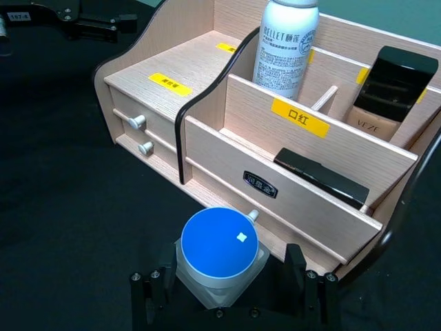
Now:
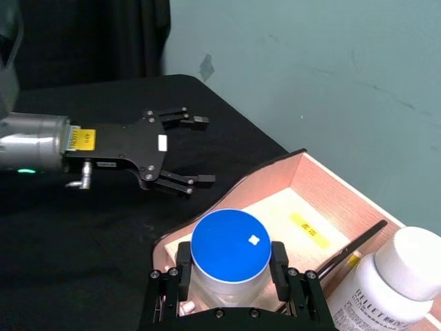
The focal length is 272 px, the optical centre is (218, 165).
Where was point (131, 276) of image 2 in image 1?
[87, 140]
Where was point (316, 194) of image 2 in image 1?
[236, 22]
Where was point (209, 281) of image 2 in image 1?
moved
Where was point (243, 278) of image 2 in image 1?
moved
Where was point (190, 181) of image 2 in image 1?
[112, 20]
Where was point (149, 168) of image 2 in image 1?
[66, 11]
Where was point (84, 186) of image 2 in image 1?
[1, 35]
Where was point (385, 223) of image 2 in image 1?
hidden
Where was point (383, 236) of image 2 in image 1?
hidden
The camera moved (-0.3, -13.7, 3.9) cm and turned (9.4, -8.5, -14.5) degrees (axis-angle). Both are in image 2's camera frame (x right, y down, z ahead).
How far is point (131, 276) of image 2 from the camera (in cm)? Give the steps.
Same point in image 1: (87, 140)
Lens distortion: small
Corrected for the turn = (87, 140) rotated by (-9.4, 8.5, 14.5) degrees = (139, 159)
Shift in y = 159 - 276 = -117 px
Pixels from centre = 159 - 165 = -6 px
Depth = (focal length × move down - pixels from centre × move ahead) / shift = (272 × (-13.7) - (-6) × 3.9) / (-117) = (-3726.4 - (-23.4)) / (-117) = -3703 / (-117) = 31.6 cm
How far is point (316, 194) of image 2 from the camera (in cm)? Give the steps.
Same point in image 1: (236, 22)
Lens distortion: small
Corrected for the turn = (236, 22) rotated by (-9.4, 8.5, 14.5) degrees = (303, 85)
Shift in y = 85 - 194 = -109 px
Pixels from centre = 85 - 165 = -80 px
Depth = (focal length × move down - pixels from centre × move ahead) / shift = (272 × (-13.7) - (-80) × 3.9) / (-109) = (-3726.4 - (-312)) / (-109) = -3414.4 / (-109) = 31.3 cm
